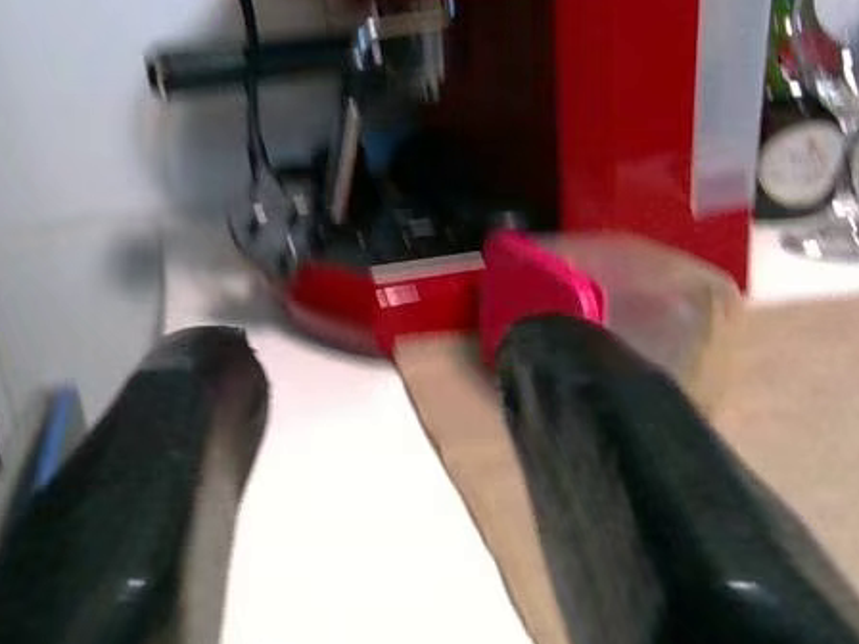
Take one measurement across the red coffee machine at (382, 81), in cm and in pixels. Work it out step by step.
Real size ~ 31.9 cm
Edges: (152, 81), (760, 81)
Size in pixels = 760 - 152 = 608 px
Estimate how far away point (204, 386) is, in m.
0.08
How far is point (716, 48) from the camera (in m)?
0.38
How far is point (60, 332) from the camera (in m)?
0.61
